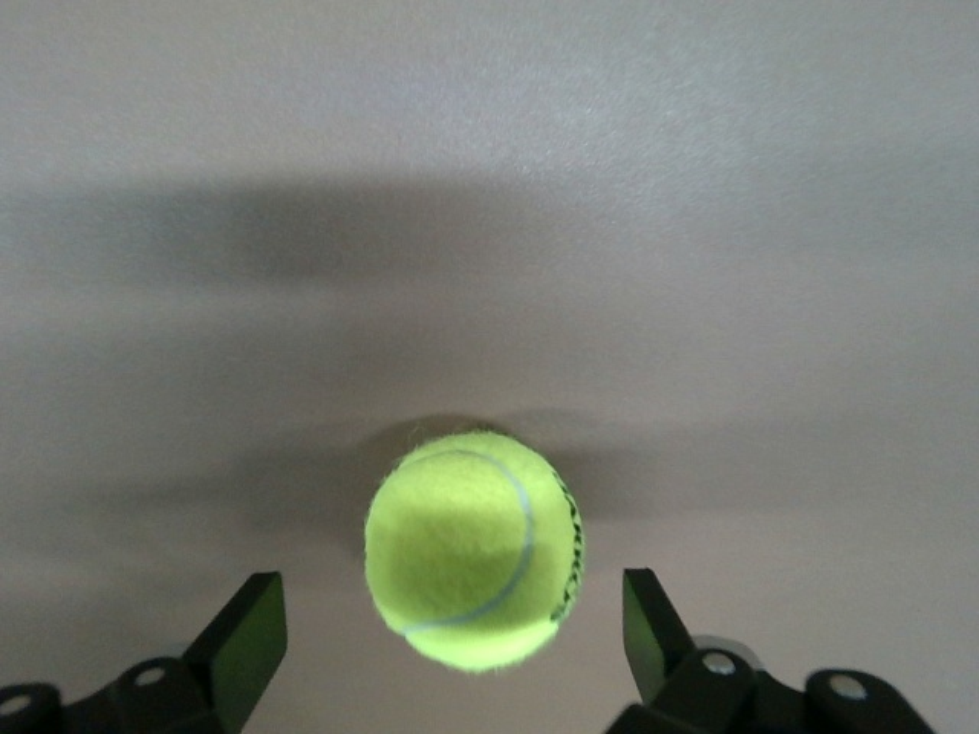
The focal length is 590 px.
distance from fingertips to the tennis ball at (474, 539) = 2 cm
